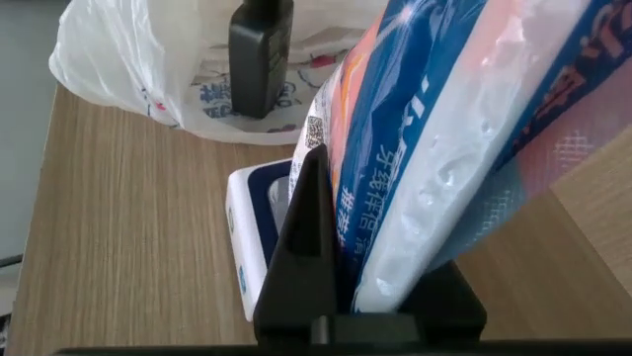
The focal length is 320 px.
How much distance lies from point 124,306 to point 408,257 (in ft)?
0.761

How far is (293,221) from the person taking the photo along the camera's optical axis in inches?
3.45

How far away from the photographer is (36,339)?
0.203 metres

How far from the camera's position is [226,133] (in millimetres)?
273

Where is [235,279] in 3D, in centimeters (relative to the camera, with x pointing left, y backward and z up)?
(6.1, -24.7, -7.9)

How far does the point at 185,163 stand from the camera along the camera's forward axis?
293mm

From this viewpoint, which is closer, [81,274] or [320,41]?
[81,274]

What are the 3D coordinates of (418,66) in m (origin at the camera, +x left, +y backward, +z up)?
(-0.020, -0.061, 0.021)

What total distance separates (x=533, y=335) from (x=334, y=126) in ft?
0.947

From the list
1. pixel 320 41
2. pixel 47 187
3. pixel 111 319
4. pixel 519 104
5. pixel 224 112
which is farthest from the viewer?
pixel 320 41

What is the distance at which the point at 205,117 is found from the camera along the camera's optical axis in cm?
27.5

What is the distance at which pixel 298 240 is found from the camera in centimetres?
8.3

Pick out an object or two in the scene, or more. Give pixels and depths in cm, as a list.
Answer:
- scanner (259,237): 21.1 cm
- pouch (464,138): 5.2 cm

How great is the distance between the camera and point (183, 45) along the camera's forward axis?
0.894ft

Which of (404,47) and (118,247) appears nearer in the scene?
(404,47)

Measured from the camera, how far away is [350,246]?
79mm

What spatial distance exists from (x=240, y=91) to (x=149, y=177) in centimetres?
11.3

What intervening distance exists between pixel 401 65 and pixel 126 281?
24.7cm
